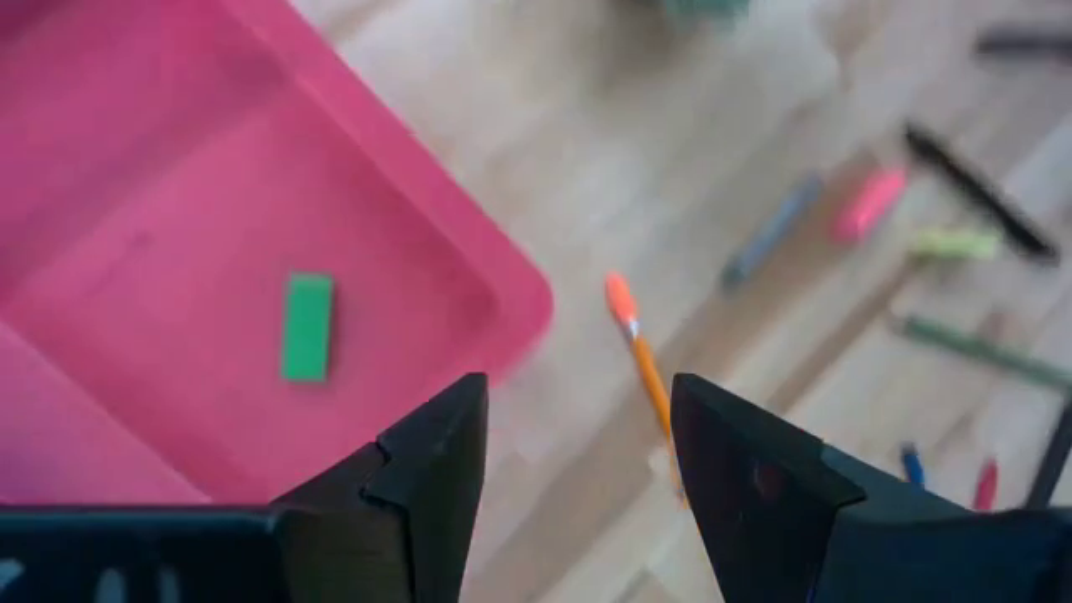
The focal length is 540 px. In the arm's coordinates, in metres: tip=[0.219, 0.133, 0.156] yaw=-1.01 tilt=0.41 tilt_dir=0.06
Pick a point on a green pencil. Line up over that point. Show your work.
Green pencil: at (922, 329)
Going straight down, the gripper lands at: (490, 346)
Offset right in the picture ≈ 0.275 m
Offset up in the picture ≈ 0.007 m
Picture right, in the arm's axes = (cos(yaw), sin(yaw)) = (cos(-1.01), sin(-1.01)) = (0.532, -0.847)
Picture up, in the arm's axes = (-sin(yaw), cos(yaw)) = (0.847, 0.532)
Move = offset right × picture right + offset up × picture up = 0.275 × (0.532, -0.847) + 0.007 × (0.847, 0.532) = (0.152, -0.229) m
New position = tip + move = (0.219, 0.133) + (0.152, -0.229) = (0.371, -0.096) m
Distance to move = √(0.152² + (-0.229)²) = 0.275 m
Lined up before the move (within 0.02 m)? 0.275 ≥ 0.02, so no
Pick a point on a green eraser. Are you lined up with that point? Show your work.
Green eraser: at (307, 324)
Going straight down, the gripper lands at: (490, 346)
Offset right in the picture ≈ -0.088 m
Offset up in the picture ≈ 0.012 m
Picture right, in the arm's axes = (cos(yaw), sin(yaw)) = (cos(-1.01), sin(-1.01)) = (0.532, -0.847)
Picture up, in the arm's axes = (-sin(yaw), cos(yaw)) = (0.847, 0.532)
Move = offset right × picture right + offset up × picture up = -0.088 × (0.532, -0.847) + 0.012 × (0.847, 0.532) = (-0.037, 0.081) m
New position = tip + move = (0.219, 0.133) + (-0.037, 0.081) = (0.182, 0.214) m
Distance to move = √((-0.037)² + 0.081²) = 0.089 m
Lined up (within 0.02 m)? 0.089 ≥ 0.02, so no
